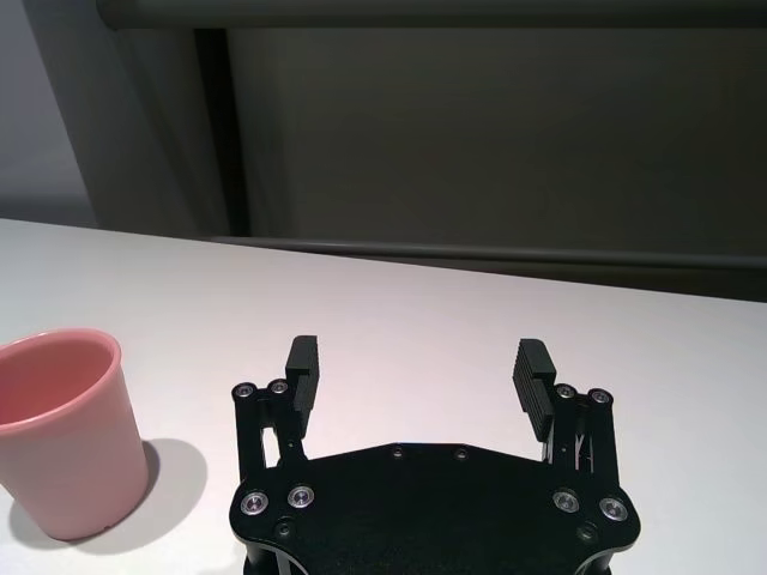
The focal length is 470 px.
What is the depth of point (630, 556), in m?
0.22
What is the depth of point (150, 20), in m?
0.61
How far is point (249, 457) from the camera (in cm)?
12.7
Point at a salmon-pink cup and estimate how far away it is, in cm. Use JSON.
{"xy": [73, 461], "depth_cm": 20.4}
